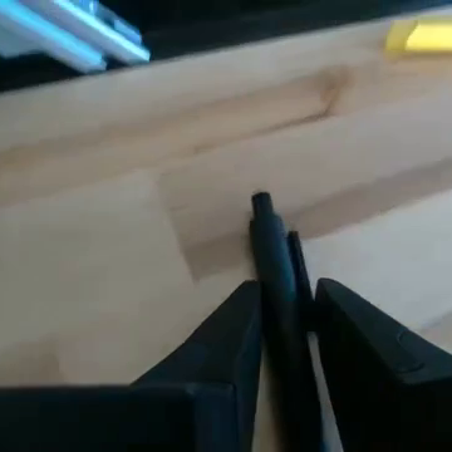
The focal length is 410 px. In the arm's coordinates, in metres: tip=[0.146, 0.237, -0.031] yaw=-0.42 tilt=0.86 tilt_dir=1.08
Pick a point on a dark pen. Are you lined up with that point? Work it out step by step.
Dark pen: pixel (270, 251)
Spot straight below the gripper: (286, 296)
Gap right in the image ≈ -0.006 m
Gap up in the image ≈ 0.004 m
Image right, in the arm's axes = (cos(yaw), sin(yaw)) = (cos(-0.42), sin(-0.42)) = (0.913, -0.408)
Image up, in the arm's axes = (-sin(yaw), cos(yaw)) = (0.408, 0.913)
Move = gap right × image right + gap up × image up = -0.006 × (0.913, -0.408) + 0.004 × (0.408, 0.913) = (-0.004, 0.006) m
Goal = tip + move = (0.146, 0.237) + (-0.004, 0.006) = (0.142, 0.243) m
Length of the move = √((-0.004)² + 0.006²) = 0.007 m
Lined up (within 0.02 m)? 0.007 < 0.02, so yes
